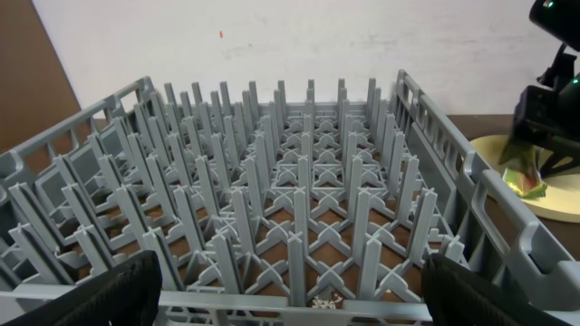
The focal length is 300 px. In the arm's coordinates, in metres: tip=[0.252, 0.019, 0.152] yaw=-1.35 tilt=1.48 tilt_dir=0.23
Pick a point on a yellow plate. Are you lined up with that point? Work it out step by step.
Yellow plate: pixel (556, 207)
Spot straight below the gripper: below the image
Error right in the image: about 0.301 m
Error up in the image: about 0.198 m
Image right, in the arm's axes = (cos(yaw), sin(yaw)) = (cos(-1.35), sin(-1.35)) = (0.219, -0.976)
Image up, in the arm's axes = (-sin(yaw), cos(yaw)) = (0.976, 0.219)
Move = error right * image right + error up * image up = 0.301 * (0.219, -0.976) + 0.198 * (0.976, 0.219) = (0.259, -0.250) m
Goal = tip + move = (0.252, 0.019) + (0.259, -0.250) = (0.511, -0.231) m
Length of the move = sqrt(0.259^2 + (-0.250)^2) = 0.360 m
Lined up (within 0.02 m)? 0.360 >= 0.02, so no
